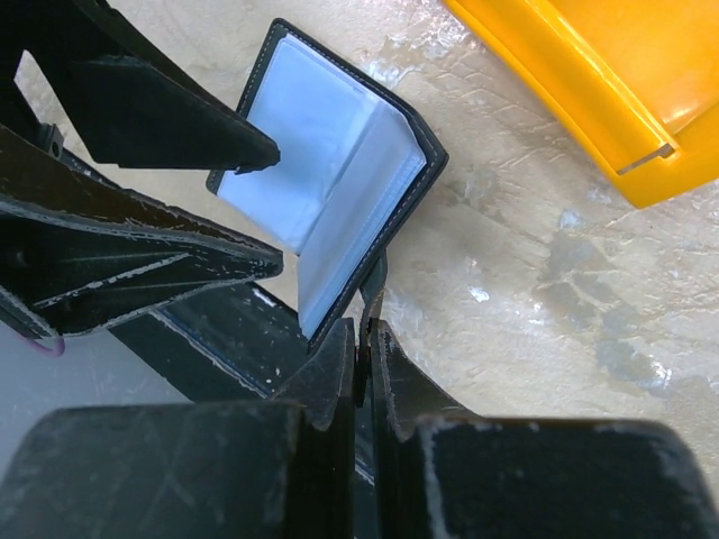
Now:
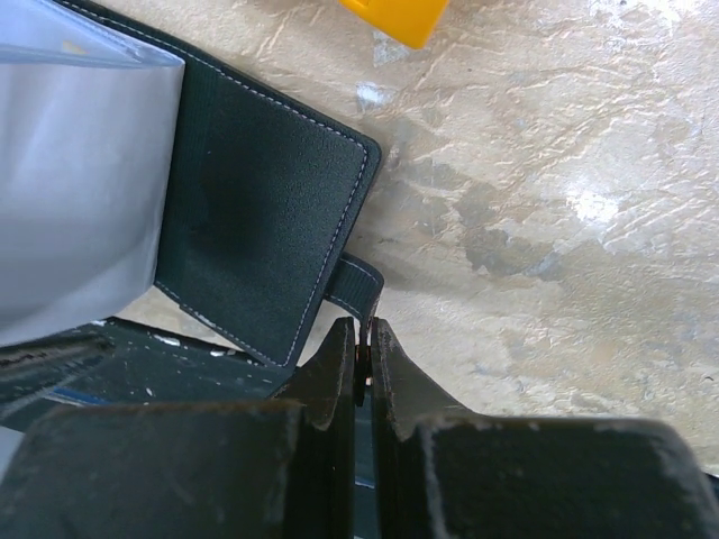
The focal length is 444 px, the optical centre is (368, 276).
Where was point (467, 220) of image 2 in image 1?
[607, 328]
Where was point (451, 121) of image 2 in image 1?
[623, 255]
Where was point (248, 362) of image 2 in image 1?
hidden
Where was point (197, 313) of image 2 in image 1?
hidden
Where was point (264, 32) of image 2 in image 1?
[513, 154]
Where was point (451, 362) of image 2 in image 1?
hidden
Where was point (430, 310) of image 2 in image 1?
[548, 386]
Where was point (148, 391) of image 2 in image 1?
[277, 370]
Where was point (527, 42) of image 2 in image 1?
[701, 223]
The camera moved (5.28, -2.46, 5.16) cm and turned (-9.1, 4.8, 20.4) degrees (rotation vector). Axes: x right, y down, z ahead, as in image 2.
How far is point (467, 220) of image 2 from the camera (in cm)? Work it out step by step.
In image 1: (607, 328)
Lens distortion: small
With the camera's turn undone = (607, 328) rotated by (9.1, -4.8, -20.4) degrees = (554, 181)
Parallax in x = 554 - 467 = 87 px
Pixels from centre = 554 - 368 = 186 px
Depth = (focal length * move right - pixels from centre * move ahead) / parallax = (444 * 5.28 - 186 * 5.16) / 87 = (2344.32 - 959.76) / 87 = 1384.56 / 87 = 15.9 cm
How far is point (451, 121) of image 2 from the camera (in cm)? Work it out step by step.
In image 1: (623, 255)
Lens distortion: small
With the camera's turn undone = (623, 255) rotated by (9.1, -4.8, -20.4) degrees = (549, 106)
Parallax in x = 549 - 451 = 98 px
Pixels from centre = 549 - 368 = 181 px
Depth = (focal length * move right - pixels from centre * move ahead) / parallax = (444 * 5.28 - 181 * 5.16) / 98 = (2344.32 - 933.96) / 98 = 1410.36 / 98 = 14.4 cm
